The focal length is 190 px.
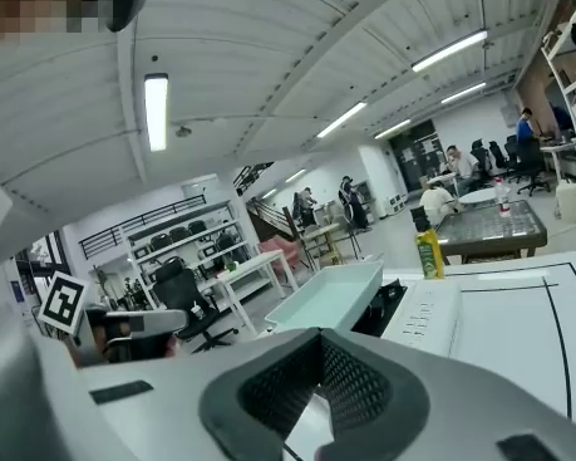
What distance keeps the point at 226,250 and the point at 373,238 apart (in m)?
2.893

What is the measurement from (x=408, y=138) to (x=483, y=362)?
6020 millimetres

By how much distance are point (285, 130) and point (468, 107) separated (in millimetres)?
4741

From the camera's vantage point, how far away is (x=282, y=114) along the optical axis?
3243mm

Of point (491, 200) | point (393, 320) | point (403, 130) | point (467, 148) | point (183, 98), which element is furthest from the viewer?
point (403, 130)

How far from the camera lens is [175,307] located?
2.046m

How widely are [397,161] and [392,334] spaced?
5951mm

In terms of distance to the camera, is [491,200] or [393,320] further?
[491,200]

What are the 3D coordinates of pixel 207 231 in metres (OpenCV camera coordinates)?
(-1.383, 0.013, 3.247)

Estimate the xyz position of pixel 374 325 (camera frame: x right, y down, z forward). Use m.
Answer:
(0.138, 0.157, 0.267)

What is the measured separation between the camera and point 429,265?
0.340m

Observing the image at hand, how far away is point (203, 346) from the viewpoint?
1.996 metres

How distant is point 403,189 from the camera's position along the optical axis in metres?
4.834

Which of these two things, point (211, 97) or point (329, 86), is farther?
point (329, 86)

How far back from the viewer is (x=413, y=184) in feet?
15.157

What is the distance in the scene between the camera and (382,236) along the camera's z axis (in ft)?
11.676

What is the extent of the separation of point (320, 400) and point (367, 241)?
3799mm

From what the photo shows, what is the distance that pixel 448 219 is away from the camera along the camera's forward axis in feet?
3.516

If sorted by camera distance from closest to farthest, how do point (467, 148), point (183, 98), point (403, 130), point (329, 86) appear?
1. point (183, 98)
2. point (329, 86)
3. point (467, 148)
4. point (403, 130)

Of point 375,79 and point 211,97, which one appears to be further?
point 375,79

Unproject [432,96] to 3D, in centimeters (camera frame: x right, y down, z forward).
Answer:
(334.7, -341.7, 329.5)

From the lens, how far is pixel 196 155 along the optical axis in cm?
350.9

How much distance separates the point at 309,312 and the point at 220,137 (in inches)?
144.07
